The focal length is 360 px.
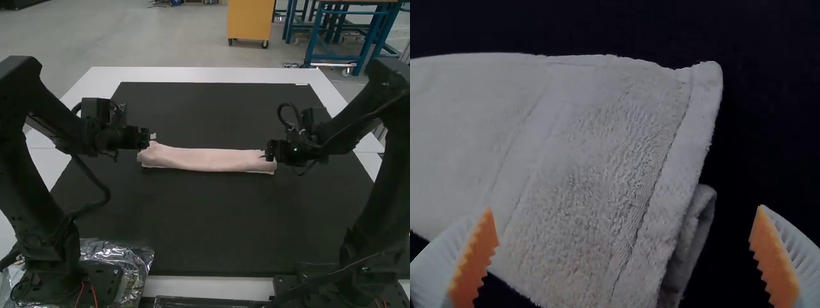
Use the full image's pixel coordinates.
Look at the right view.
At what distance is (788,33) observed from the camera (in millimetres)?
153

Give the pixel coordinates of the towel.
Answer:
[595, 167]

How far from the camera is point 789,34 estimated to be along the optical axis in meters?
0.153
